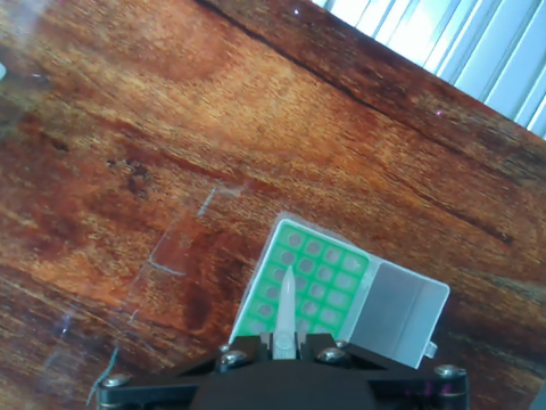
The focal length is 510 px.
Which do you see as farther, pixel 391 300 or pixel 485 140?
pixel 485 140

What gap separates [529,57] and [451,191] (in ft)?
0.570

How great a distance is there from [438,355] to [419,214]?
0.547 ft

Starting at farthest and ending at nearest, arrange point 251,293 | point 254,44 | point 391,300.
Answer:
point 254,44
point 391,300
point 251,293

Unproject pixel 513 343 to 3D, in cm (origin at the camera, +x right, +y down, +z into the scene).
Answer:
(28.0, 16.1, 59.3)

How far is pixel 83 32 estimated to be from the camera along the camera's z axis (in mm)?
558

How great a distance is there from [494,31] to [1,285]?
613 mm

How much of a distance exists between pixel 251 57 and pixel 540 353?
476 mm

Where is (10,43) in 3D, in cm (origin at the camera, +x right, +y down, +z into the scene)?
(-27.8, -17.1, 55.8)

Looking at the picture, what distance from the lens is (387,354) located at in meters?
0.533

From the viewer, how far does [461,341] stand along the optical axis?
1.943 feet

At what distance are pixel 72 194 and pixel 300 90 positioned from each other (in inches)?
10.83

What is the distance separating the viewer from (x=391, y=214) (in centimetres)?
57.8

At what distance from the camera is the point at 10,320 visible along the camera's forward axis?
0.584m

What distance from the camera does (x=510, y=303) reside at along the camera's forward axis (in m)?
0.589

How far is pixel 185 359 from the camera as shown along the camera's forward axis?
1.934 ft

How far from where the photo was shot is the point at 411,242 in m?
0.581

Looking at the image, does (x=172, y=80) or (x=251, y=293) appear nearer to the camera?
(x=251, y=293)

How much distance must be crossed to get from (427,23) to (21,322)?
55.9 cm

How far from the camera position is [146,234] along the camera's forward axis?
57.7cm

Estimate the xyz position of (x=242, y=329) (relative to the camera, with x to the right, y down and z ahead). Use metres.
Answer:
(-0.026, 0.109, 0.452)

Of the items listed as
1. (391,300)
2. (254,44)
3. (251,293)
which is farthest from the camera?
(254,44)

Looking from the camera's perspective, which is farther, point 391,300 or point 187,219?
point 187,219
